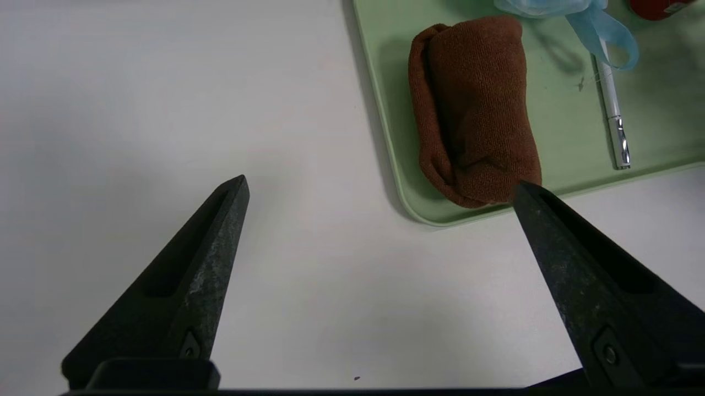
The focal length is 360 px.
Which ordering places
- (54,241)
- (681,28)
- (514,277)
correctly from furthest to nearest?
(681,28)
(514,277)
(54,241)

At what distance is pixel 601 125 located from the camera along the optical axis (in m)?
0.313

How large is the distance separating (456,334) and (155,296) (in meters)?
0.255

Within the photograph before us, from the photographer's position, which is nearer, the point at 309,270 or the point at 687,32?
the point at 309,270

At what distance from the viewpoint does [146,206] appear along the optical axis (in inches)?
10.00

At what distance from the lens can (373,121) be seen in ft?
0.933

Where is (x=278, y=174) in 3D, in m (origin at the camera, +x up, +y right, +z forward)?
(0.020, -0.056, 0.270)

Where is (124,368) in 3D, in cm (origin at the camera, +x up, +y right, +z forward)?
(-2.8, -3.8, 5.8)

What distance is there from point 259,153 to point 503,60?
0.180m

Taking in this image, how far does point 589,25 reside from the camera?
0.275 metres

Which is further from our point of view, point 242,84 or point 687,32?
point 687,32

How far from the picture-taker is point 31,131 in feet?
0.812

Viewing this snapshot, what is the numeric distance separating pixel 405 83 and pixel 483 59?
0.248ft

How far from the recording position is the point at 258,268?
262 millimetres

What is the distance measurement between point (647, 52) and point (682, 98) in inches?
2.12

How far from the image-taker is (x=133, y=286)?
76 mm

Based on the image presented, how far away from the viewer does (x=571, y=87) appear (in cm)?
31.2

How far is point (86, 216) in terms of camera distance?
24.8cm

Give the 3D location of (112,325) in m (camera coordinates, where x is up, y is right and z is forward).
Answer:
(-0.024, -0.046, 0.068)

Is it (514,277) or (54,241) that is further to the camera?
(514,277)

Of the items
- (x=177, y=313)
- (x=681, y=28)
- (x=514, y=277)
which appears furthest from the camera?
(x=681, y=28)

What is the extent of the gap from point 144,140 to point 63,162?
0.056m

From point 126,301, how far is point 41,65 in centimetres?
27.8
